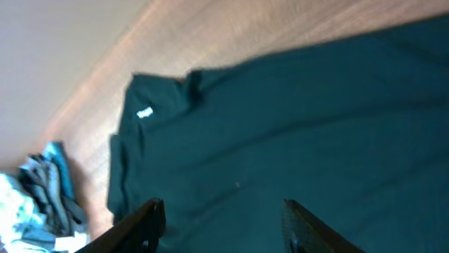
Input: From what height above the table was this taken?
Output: about 0.310 m
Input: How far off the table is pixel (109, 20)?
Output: about 0.049 m
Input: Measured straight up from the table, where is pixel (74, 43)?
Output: about 0.079 m
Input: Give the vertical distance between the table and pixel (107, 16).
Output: about 0.057 m
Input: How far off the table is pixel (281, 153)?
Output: about 0.000 m
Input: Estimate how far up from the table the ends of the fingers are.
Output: about 0.231 m
